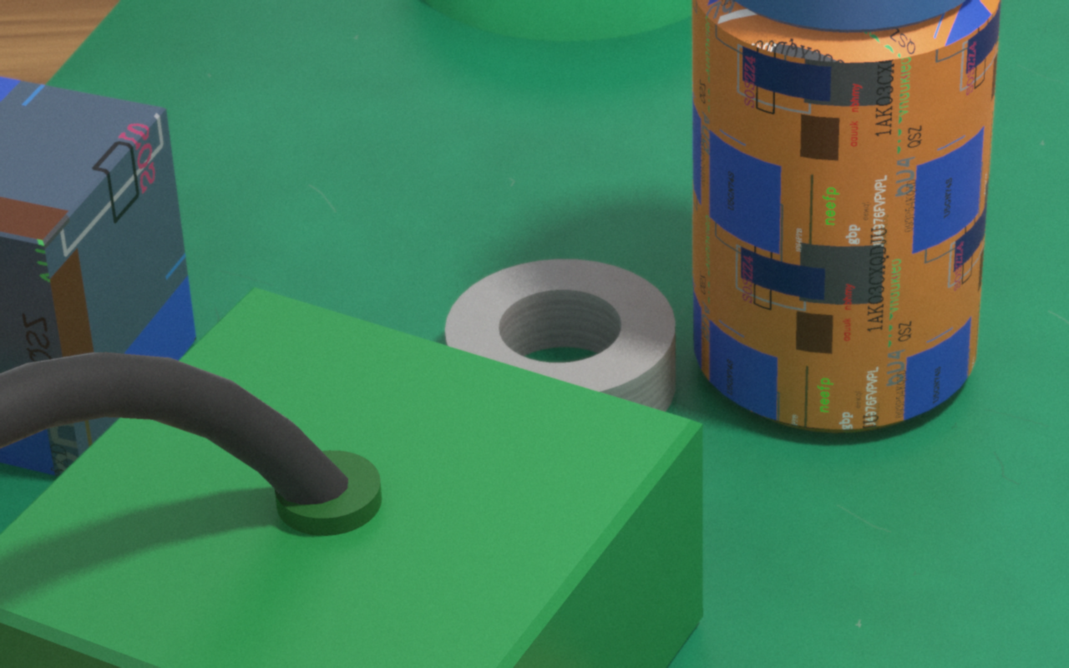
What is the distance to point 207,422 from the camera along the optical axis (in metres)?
0.608

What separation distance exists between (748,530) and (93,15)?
0.325 meters

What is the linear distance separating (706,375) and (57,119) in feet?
0.589

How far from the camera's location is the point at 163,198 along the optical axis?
2.488 ft

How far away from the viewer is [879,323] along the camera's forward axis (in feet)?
2.381

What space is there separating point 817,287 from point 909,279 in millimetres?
23

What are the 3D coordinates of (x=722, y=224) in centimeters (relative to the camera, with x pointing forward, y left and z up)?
(72.7, -4.7, 2.7)

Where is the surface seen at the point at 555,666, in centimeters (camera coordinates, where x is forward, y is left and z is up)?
(62.1, -0.5, -7.1)

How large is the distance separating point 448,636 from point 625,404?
85mm

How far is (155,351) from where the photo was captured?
30.39 inches

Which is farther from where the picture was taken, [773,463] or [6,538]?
[773,463]

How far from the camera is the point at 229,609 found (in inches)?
24.17

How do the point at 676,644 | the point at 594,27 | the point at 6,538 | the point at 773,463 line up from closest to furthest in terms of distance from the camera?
the point at 6,538 < the point at 676,644 < the point at 773,463 < the point at 594,27

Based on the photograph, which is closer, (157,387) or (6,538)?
(157,387)

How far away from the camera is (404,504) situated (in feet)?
2.097

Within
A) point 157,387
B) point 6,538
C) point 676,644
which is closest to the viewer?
point 157,387

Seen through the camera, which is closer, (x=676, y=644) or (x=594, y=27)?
(x=676, y=644)

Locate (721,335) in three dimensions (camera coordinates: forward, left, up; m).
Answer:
(0.747, -0.048, 0.000)

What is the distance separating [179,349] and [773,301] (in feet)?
0.543

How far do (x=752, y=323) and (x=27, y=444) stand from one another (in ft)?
0.613

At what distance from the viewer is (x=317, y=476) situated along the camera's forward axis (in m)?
0.630

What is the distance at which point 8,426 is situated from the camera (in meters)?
0.554

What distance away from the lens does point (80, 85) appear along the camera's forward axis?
90.2 centimetres
